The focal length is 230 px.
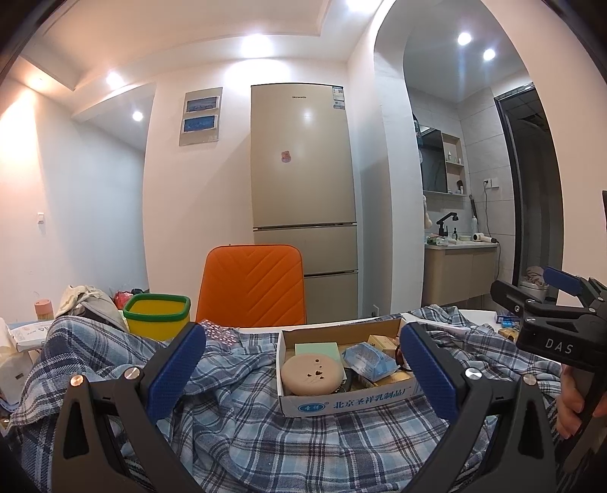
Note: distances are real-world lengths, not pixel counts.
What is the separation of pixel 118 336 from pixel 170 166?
5.651ft

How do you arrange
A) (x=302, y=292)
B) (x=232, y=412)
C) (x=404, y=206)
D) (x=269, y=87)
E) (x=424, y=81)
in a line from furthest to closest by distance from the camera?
(x=424, y=81) > (x=404, y=206) > (x=269, y=87) > (x=302, y=292) > (x=232, y=412)

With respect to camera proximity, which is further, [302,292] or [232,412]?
[302,292]

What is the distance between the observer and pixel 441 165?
1.683 m

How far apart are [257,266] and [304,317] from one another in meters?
0.215

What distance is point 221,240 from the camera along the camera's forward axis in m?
1.602

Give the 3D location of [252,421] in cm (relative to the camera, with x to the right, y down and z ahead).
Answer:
(-6.2, 20.2, 22.8)

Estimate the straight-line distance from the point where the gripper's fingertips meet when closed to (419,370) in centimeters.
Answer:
7.1

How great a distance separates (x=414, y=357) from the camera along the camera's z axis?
8.9 centimetres

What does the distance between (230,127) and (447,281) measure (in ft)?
6.295

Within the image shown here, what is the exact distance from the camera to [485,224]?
5.475 feet

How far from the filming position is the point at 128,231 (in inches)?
105.19

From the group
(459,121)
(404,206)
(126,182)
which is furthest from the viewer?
(126,182)

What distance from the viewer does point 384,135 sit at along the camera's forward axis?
4.032 ft

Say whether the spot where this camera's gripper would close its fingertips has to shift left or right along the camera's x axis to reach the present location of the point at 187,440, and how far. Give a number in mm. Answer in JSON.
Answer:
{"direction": "left", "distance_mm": 121}

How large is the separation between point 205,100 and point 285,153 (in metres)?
1.059

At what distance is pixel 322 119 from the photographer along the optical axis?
109.1 cm

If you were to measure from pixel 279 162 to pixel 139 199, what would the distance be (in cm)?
302.5

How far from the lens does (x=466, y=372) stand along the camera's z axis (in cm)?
6.1

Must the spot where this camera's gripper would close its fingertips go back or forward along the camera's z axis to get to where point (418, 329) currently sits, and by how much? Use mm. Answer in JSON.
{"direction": "back", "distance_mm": 35}

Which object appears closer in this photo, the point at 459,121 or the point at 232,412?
the point at 232,412

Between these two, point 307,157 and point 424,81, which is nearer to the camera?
point 307,157

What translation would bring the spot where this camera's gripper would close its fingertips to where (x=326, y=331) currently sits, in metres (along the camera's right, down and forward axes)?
(0.042, 0.105, 0.284)

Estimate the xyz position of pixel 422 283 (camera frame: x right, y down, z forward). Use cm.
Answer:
(84.1, 19.4, 148.5)

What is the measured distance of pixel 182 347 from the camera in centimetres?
8.3

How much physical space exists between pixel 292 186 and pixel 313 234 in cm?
26.2

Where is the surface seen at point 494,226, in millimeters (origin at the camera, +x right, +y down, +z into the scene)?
(1710, -263, 1562)
